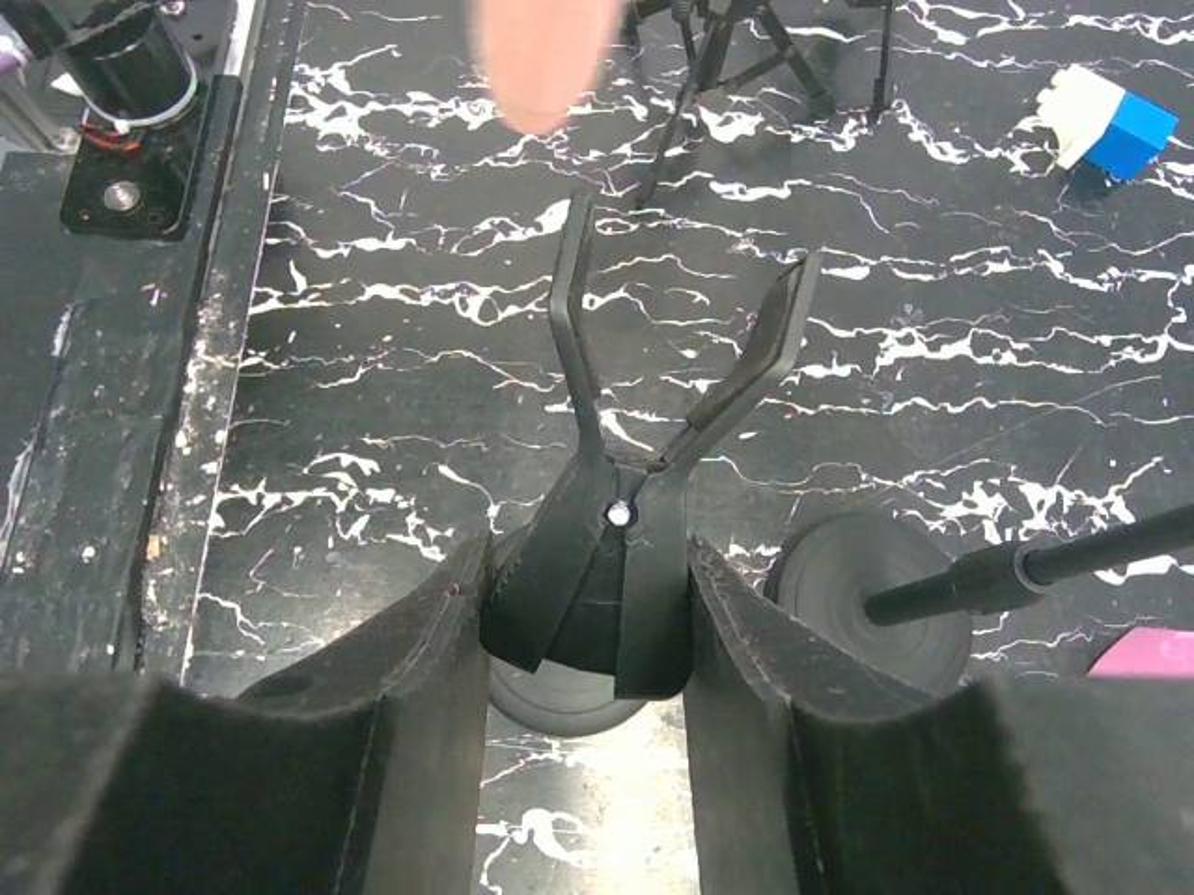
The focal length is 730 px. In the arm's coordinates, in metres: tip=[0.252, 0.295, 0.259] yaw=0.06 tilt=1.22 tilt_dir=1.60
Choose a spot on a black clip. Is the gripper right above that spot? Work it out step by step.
Black clip: at (590, 595)
Where the gripper would land: (590, 552)
Offset right in the image ≈ -0.002 m
Offset up in the image ≈ -0.013 m
Image right, in the arm's axes = (cos(yaw), sin(yaw)) = (cos(0.06), sin(0.06)) = (0.998, 0.060)
Image up, in the arm's axes = (-sin(yaw), cos(yaw)) = (-0.060, 0.998)
Move = offset right × image right + offset up × image up = -0.002 × (0.998, 0.060) + (-0.013) × (-0.060, 0.998) = (-0.001, -0.013) m
New position = tip + move = (0.252, 0.295) + (-0.001, -0.013) = (0.251, 0.282) m
Length of the move = √((-0.001)² + (-0.013)²) = 0.013 m
Lined up (within 0.02 m)? 0.013 < 0.02, so yes
